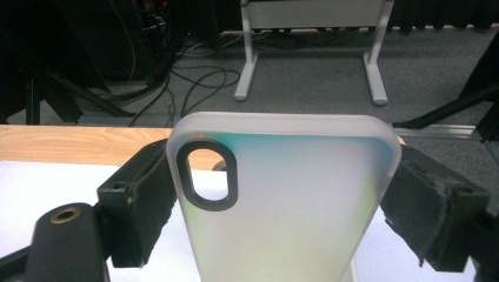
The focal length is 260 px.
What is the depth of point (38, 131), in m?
0.45
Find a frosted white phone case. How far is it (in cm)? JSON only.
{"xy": [312, 162], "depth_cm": 7.3}
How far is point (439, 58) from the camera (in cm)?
157.6
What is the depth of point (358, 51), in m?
1.71
